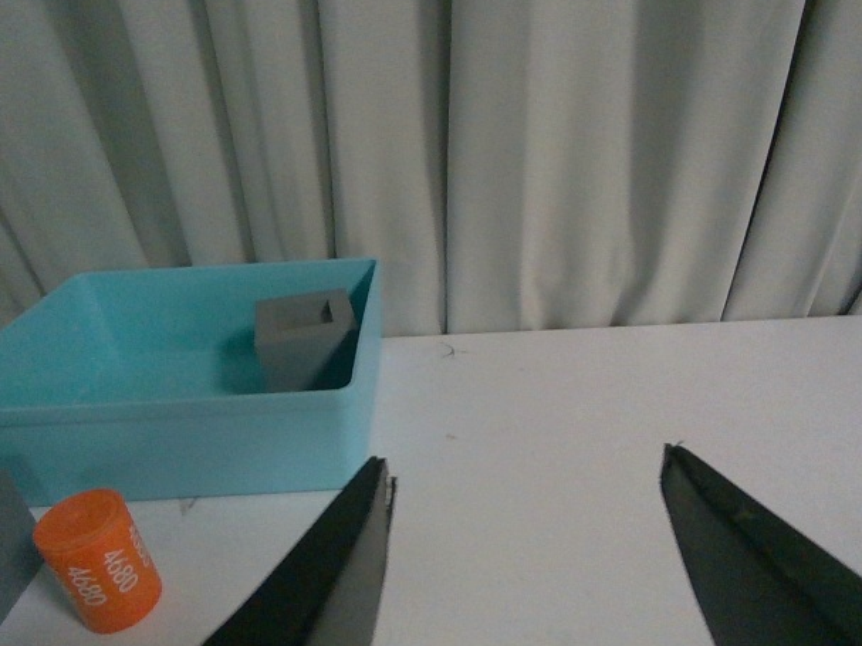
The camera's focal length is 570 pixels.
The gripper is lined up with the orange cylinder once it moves 217 mm to the left and 188 mm down.
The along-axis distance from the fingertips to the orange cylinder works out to 142 mm.
